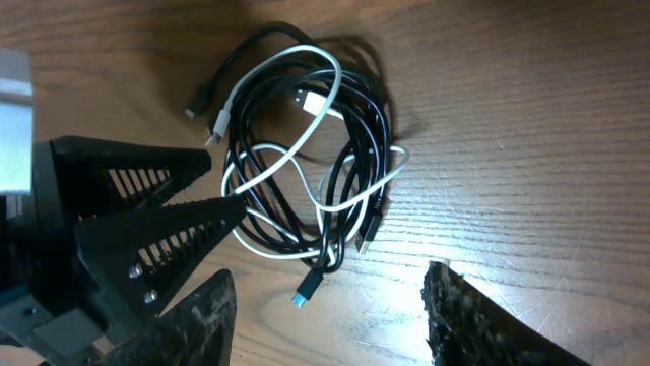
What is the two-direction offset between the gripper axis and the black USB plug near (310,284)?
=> Left by 0.9 cm / down by 8.6 cm.
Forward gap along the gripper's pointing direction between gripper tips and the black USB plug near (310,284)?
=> 10.3 cm.
